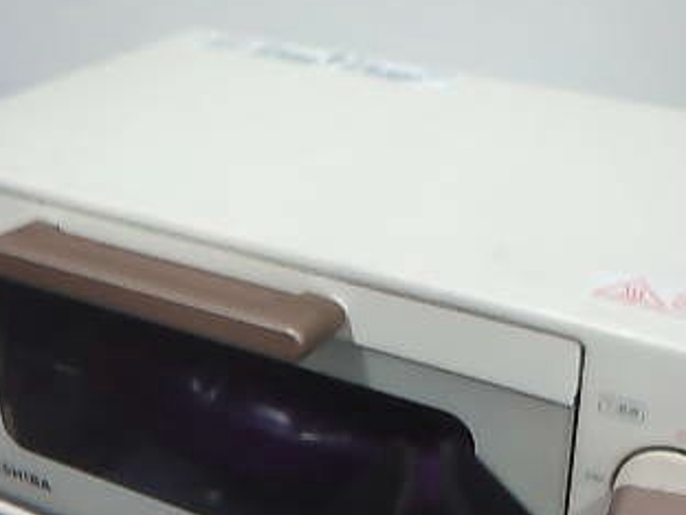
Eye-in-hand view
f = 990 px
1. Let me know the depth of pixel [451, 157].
Approximately 39.7 cm.
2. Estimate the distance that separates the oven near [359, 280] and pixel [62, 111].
Around 19.5 cm, point to point.
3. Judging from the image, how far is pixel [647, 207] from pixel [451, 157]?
The distance is about 8.3 cm.
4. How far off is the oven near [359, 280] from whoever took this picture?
It's about 31.8 cm away.
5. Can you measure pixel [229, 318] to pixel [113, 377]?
Close to 10.9 cm.
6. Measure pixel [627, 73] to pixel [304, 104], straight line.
It's about 35.5 cm.
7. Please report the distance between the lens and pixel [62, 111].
Estimated at 44.7 cm.
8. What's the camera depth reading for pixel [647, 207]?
Somewhere near 35.3 cm.
